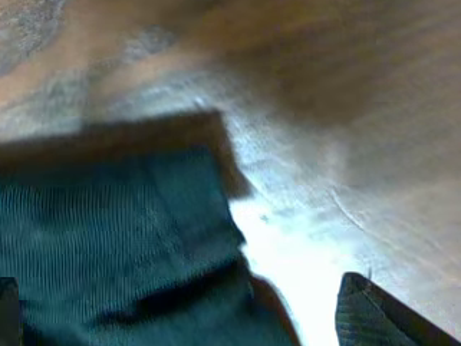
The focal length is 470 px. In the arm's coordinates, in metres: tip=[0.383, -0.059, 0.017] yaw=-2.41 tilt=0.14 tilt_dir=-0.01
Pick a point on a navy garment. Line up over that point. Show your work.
Navy garment: at (114, 239)
Going straight down, the gripper lands at: (183, 259)
Error right in the image ~ -0.017 m
Error up in the image ~ 0.005 m
Image right, in the arm's axes = (cos(yaw), sin(yaw)) = (cos(-2.41), sin(-2.41)) = (-0.744, -0.668)
Image up, in the arm's axes = (-sin(yaw), cos(yaw)) = (0.668, -0.744)
Move = error right * image right + error up * image up = -0.017 * (-0.744, -0.668) + 0.005 * (0.668, -0.744) = (0.016, 0.008) m
New position = tip + move = (0.383, -0.059) + (0.016, 0.008) = (0.399, -0.051) m
Distance to move = sqrt(0.016**2 + 0.008**2) = 0.018 m
Lined up before moving (within 0.02 m)? 0.018 < 0.02, so yes
